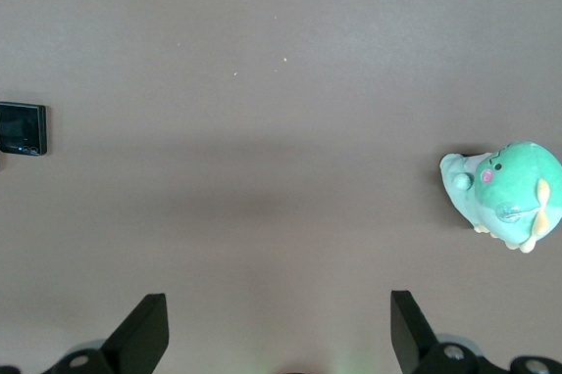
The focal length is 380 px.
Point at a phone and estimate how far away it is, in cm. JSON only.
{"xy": [21, 127], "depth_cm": 61.0}
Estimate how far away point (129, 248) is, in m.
0.66
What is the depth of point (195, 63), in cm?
59.0
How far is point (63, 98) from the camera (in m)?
0.61
